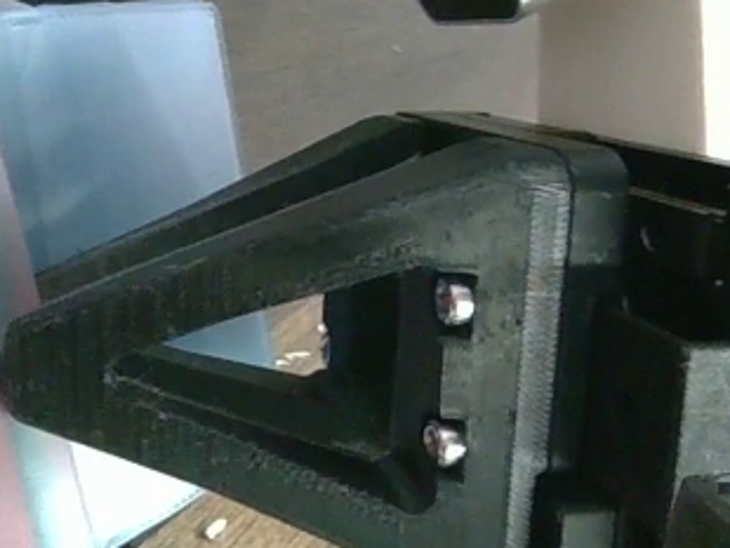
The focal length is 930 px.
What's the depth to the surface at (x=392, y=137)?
Estimated at 6.3 inches.

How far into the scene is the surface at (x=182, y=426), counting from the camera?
Depth: 5.2 inches.

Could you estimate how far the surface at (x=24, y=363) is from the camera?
It's about 5.1 inches away.

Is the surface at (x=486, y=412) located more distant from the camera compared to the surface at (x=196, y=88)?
no

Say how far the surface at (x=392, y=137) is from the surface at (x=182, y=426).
My estimate is 2.4 inches.

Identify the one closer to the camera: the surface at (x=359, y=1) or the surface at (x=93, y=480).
The surface at (x=93, y=480) sits closer.

